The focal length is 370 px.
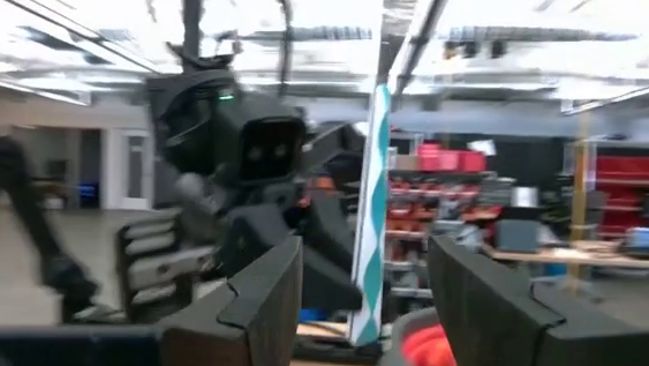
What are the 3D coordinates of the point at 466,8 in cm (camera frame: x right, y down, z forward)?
(139.3, -171.0, 363.3)

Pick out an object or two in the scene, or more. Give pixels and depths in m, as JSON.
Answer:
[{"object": "knife", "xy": [369, 208], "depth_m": 0.176}]

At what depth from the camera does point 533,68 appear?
13.895ft

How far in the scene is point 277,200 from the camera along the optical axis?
23.7 cm

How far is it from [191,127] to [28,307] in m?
3.801

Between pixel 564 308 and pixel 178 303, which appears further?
pixel 178 303

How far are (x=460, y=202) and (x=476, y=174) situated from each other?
0.638ft

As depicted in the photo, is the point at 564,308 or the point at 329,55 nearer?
the point at 564,308

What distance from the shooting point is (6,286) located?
11.487 ft

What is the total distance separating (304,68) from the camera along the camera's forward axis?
4.525 meters

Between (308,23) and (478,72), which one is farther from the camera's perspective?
(478,72)

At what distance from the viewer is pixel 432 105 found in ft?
16.246

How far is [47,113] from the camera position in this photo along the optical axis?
16.705ft

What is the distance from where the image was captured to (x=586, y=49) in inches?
159.55

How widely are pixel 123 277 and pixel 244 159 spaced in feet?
0.307

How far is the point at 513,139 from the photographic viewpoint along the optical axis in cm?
470.8

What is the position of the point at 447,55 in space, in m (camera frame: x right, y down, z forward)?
(1.430, -1.470, 4.296)

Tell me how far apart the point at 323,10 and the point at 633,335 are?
13.275ft
